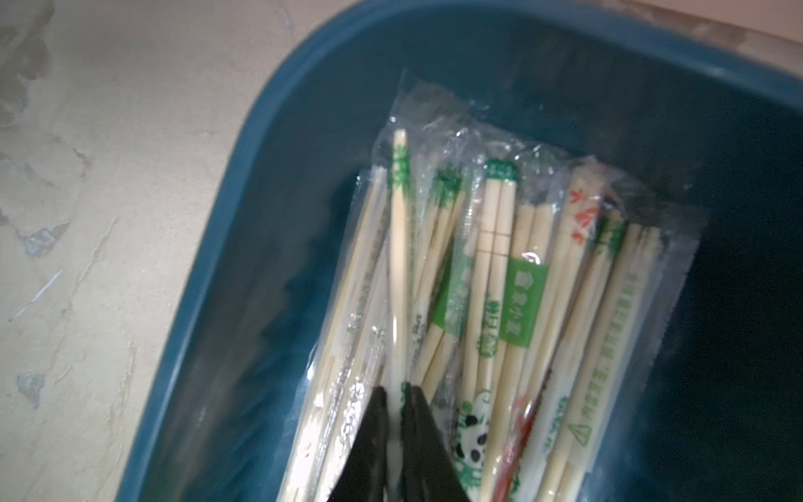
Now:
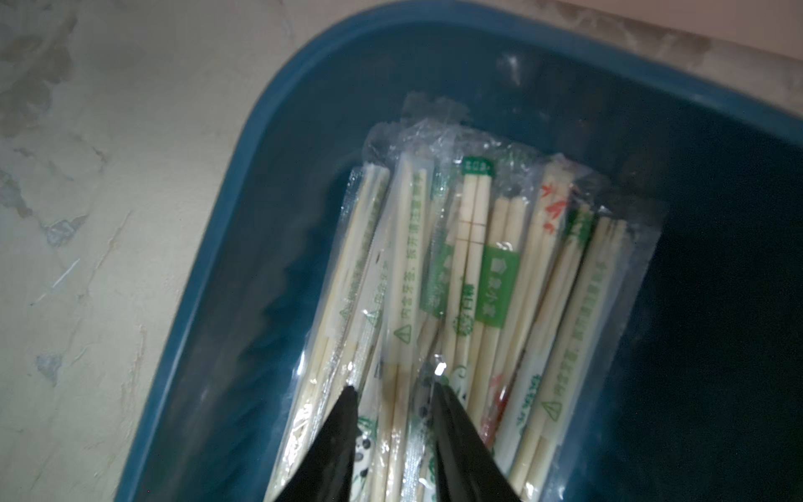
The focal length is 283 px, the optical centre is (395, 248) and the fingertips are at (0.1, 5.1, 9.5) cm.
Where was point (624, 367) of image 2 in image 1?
[656, 385]
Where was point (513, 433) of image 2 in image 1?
[539, 460]
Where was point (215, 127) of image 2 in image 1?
[208, 127]
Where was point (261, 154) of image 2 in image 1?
[266, 156]
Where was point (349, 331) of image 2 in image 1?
[356, 350]
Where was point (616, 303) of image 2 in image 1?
[648, 317]
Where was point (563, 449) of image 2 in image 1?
[592, 476]
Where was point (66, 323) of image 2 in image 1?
[48, 340]
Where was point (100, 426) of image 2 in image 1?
[87, 450]
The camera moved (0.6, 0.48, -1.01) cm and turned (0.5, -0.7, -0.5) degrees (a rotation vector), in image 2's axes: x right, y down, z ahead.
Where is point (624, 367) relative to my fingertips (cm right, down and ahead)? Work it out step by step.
Match in image 1: (656, 385)
Lens distortion: small
Without the rotation = (656, 385) rotated by (-0.5, 0.7, 0.5) degrees = (662, 392)
Parallax in x = 662 - 624 = 38 px
Pixels from centre = 662 - 395 = 267 px
Depth = (focal length · move right - pixels from centre · move ahead) / parallax = (283 · 0.6 - 267 · (-1.01)) / 38 = (169.8 - (-269.67)) / 38 = 439.47 / 38 = 11.6 cm
Right of the camera ≈ 9.4 cm
Down from the camera ≈ 4.6 cm
From the fingertips = (right, down, depth) - fingertips = (9.4, 4.6, 11.6) - (0.1, 5.1, 9.5) = (9.3, -0.5, 2.1) cm
Between the fingers? no
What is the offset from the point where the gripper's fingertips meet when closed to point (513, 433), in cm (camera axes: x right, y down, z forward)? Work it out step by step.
Match in image 1: (539, 460)
Lens distortion: small
Without the rotation = (539, 460) rotated by (-0.5, 0.7, 0.5) degrees = (542, 467)
Parallax in y = 467 - 433 = 34 px
Pixels from centre = 467 - 248 = 219 px
Depth = (focal length · move down - pixels from centre · move ahead) / parallax = (283 · 0.48 - 219 · (-1.01)) / 34 = (135.84 - (-221.19)) / 34 = 357.03 / 34 = 10.5 cm
Right of the camera ≈ 4.4 cm
Down from the camera ≈ 6.4 cm
From the fingertips = (right, down, depth) - fingertips = (4.4, 6.4, 10.5) - (0.1, 5.1, 9.5) = (4.3, 1.3, 1.0) cm
Between the fingers? maybe
